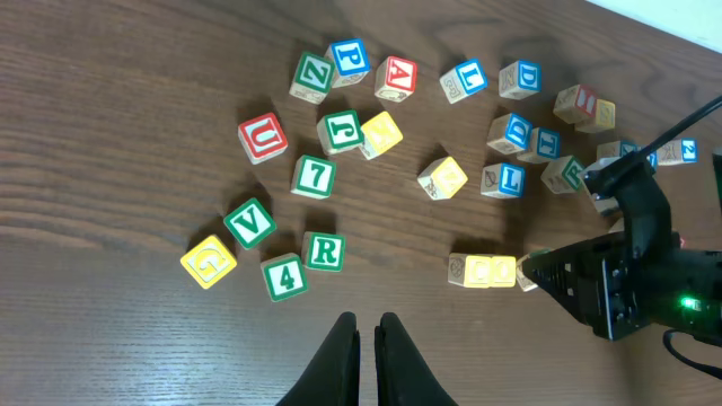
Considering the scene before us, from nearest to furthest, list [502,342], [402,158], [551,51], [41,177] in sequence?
[41,177]
[402,158]
[502,342]
[551,51]

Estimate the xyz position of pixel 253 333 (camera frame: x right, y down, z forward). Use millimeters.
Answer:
(-94, 110, 311)

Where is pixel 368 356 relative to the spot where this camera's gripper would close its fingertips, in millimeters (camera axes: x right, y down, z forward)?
(5, 110, 248)

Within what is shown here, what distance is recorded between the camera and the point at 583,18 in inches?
18.25

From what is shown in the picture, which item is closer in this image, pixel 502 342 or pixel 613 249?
pixel 613 249

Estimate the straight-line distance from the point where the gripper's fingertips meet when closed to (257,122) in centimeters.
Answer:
23.5

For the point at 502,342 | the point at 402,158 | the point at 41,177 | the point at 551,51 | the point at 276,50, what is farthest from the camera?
the point at 551,51

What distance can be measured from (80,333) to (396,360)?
0.305 meters

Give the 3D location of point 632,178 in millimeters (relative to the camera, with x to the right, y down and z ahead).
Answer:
(201, -19, 272)

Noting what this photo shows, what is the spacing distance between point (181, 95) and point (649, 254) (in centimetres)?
38.1

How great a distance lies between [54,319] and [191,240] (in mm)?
107

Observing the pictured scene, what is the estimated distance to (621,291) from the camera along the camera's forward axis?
0.861ft

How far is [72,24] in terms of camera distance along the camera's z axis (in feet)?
0.918

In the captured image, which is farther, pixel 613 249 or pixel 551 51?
pixel 551 51

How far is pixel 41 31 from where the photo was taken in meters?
0.273

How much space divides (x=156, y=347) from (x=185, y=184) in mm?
131

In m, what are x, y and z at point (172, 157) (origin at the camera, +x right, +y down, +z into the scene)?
(-0.156, -0.038, 0.297)

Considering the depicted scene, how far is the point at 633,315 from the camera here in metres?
0.264

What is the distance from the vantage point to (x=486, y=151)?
40.1 centimetres

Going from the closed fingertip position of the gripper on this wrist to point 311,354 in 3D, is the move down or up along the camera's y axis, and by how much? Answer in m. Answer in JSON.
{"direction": "down", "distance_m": 0.101}

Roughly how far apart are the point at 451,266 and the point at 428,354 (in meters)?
0.091

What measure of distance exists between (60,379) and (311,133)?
269mm

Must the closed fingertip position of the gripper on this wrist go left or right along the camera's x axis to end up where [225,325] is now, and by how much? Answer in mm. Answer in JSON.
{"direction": "left", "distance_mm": 114}

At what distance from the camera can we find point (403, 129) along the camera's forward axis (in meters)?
0.369

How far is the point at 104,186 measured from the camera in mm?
280

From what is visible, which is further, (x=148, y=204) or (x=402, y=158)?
(x=402, y=158)

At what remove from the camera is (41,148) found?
26.8 cm
